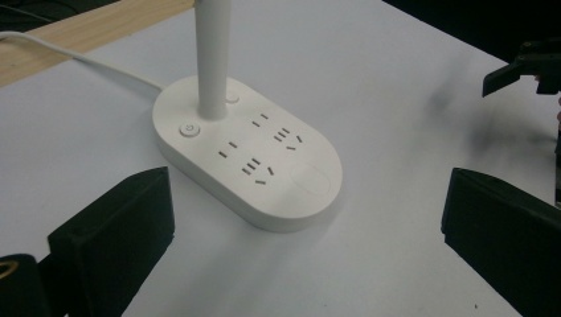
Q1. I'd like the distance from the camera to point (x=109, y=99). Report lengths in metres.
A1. about 0.278m

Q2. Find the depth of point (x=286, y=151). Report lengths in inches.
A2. about 9.7in

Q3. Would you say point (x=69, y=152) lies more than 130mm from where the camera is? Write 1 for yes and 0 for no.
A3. 1

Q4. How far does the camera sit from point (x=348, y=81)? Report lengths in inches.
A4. about 14.4in

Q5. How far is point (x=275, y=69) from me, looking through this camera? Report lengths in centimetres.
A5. about 35.1cm

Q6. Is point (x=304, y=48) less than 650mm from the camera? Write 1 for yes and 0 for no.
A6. 1

